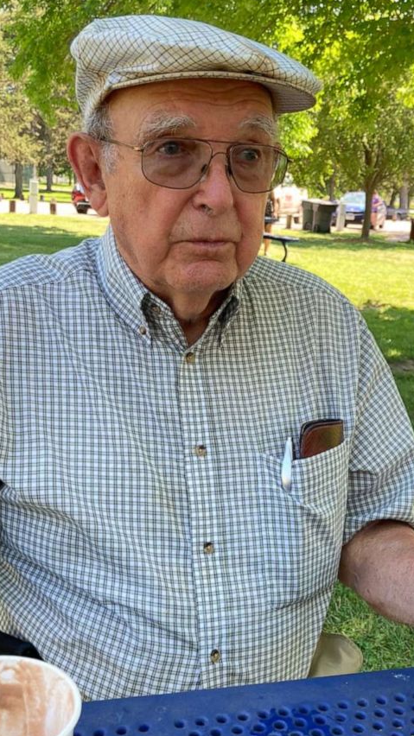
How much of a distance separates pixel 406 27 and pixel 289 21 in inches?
64.3

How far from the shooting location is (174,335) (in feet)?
5.75

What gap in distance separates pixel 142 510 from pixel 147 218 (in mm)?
596

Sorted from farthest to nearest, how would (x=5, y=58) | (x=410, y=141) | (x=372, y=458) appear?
(x=5, y=58)
(x=410, y=141)
(x=372, y=458)

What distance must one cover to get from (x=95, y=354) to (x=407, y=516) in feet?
2.60

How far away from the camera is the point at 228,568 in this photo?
1627 mm

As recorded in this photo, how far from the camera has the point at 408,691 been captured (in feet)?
4.17

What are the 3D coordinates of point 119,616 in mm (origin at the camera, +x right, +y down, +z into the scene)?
(-176, 502, 1607)

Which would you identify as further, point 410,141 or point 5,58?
point 5,58

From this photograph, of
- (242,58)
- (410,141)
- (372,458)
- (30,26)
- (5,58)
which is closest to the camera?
(242,58)

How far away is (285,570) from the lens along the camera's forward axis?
1668mm

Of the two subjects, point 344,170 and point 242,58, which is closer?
point 242,58

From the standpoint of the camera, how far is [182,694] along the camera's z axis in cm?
122

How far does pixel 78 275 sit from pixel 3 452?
47 cm

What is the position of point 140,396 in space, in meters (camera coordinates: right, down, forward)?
(-0.14, 0.06, 1.69)

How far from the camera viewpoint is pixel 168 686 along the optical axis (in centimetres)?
161

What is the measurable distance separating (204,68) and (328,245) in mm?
22309

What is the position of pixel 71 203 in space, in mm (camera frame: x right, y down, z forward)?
(-6506, -7892, 38447)

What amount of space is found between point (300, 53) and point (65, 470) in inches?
263

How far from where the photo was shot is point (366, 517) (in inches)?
72.4

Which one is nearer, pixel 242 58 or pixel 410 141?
pixel 242 58

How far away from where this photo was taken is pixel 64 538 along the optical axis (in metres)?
1.61

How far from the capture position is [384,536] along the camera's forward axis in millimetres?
1816
